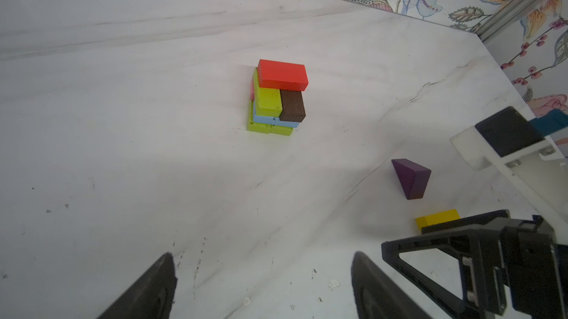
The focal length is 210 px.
Question: How do I get my jaws over to the tower seen at [277, 96]? Need all three directions.
Answer: Shift 2.0 cm right, 2.2 cm up and 19.6 cm forward.

Question: how far to the purple block seen at [410, 177] from the fingertips
Answer: About 28.3 cm straight-line.

